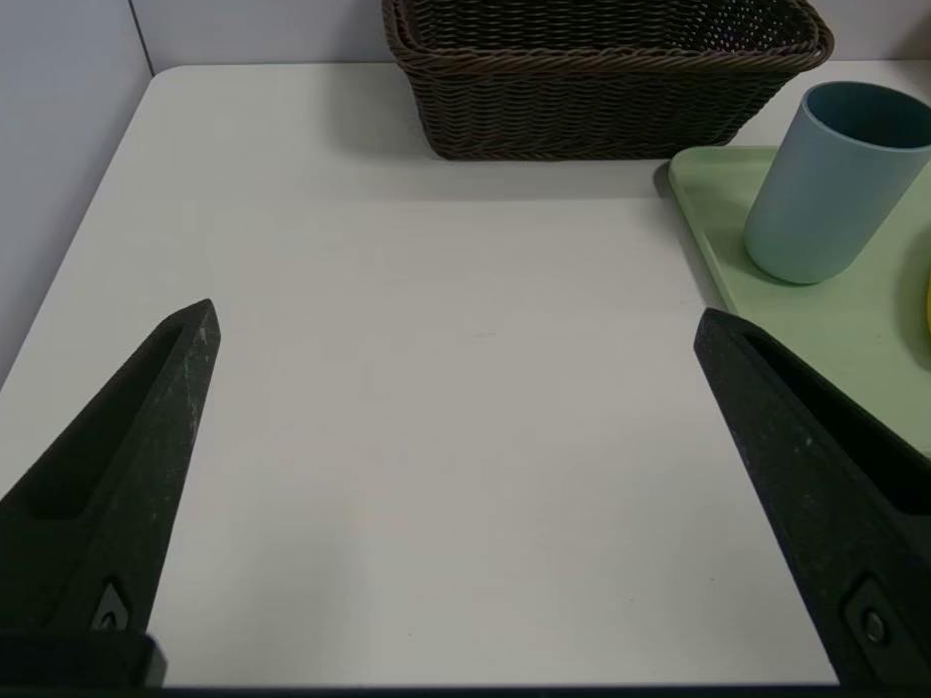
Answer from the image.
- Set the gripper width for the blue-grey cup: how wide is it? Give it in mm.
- 69 millimetres
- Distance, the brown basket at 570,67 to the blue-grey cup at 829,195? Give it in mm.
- 168 millimetres
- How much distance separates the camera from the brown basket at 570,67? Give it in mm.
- 406 millimetres
